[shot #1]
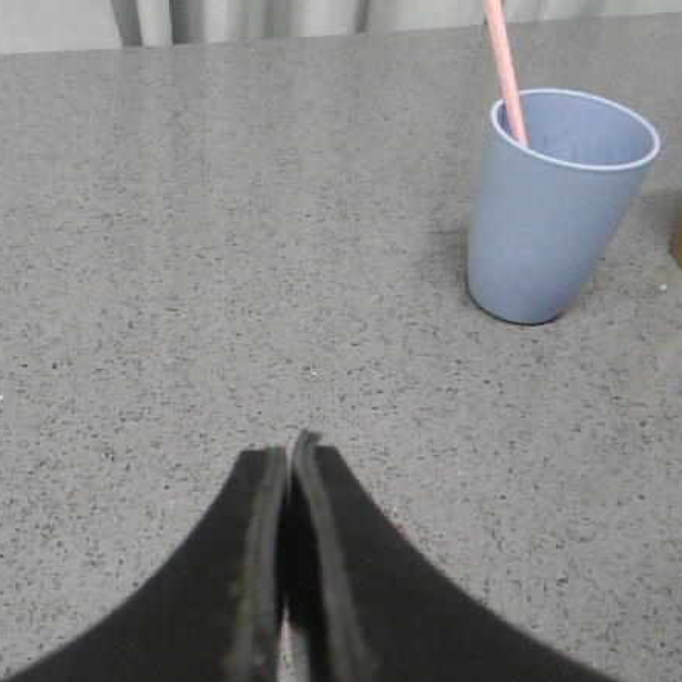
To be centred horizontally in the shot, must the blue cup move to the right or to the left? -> left
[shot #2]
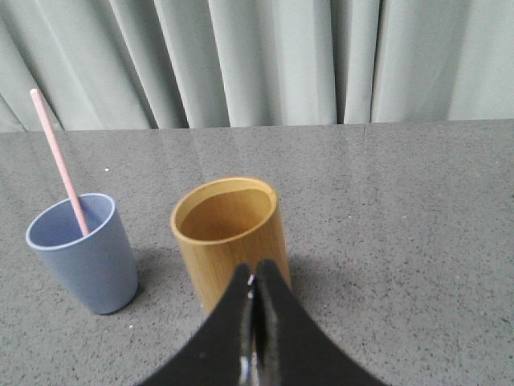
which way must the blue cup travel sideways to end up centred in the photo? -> right
